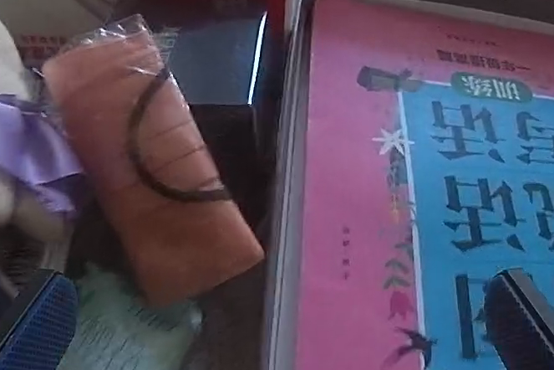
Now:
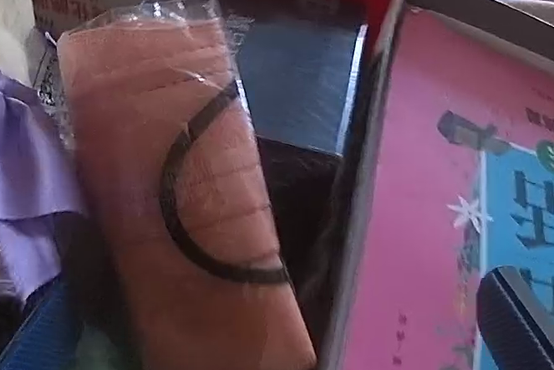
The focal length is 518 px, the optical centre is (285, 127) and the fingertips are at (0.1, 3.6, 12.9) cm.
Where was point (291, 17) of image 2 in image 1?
[214, 20]
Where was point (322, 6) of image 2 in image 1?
[235, 6]
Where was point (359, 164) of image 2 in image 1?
[280, 115]
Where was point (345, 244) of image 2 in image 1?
[278, 177]
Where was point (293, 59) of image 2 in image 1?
[215, 48]
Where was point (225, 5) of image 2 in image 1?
[156, 21]
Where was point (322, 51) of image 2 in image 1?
[234, 37]
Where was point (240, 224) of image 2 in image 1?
[186, 161]
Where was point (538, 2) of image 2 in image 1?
out of view
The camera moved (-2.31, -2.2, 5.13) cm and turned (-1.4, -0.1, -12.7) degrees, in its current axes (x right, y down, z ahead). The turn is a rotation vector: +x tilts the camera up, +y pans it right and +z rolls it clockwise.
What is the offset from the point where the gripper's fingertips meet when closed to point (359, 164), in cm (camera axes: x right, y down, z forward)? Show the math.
In image 1: (280, 115)
Lens distortion: small
Corrected for the turn = (280, 115) rotated by (1.4, 0.1, 12.7) degrees = (285, 102)
Shift in x = 285 − 359 = -74 px
Pixels from centre = 285 − 285 = 0 px
Depth = (focal length × move right − pixels from centre × move ahead) ÷ shift = (518 × (-2.31) − 0 × 5.13) ÷ (-74) = (-1196.58 − 0) ÷ (-74) = -1196.58 ÷ (-74) = 16.2 cm
Right of the camera = (x − centre x) × depth ÷ focal length = (359 − 285) × 16.2 ÷ 518 = 2.3 cm
Down from the camera = (y − centre y) × depth ÷ focal length = (164 − 127) × 16.2 ÷ 518 = 1.2 cm
From the fingertips = (right, down, depth) − fingertips = (2.3, 1.2, 16.2) − (0.1, 3.6, 12.9) = (2.2, -2.4, 3.3) cm
Would closing now pinch that exact spot? no
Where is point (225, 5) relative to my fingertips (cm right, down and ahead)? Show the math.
In image 1: (156, 21)
Lens distortion: too large to triangulate
Estimated depth ≈ 16.5 cm
Right of the camera = (x − centre x) × depth ÷ focal length = (225 − 285) × 16.5 ÷ 518 = -1.9 cm
Down from the camera = (y − centre y) × depth ÷ focal length = (5 − 127) × 16.5 ÷ 518 = -3.9 cm
From the fingertips = (right, down, depth) − fingertips = (-1.9, -3.9, 16.5) − (0.1, 3.6, 12.9) = (-2.0, -7.5, 3.6) cm
Would closing now pinch that exact spot? no
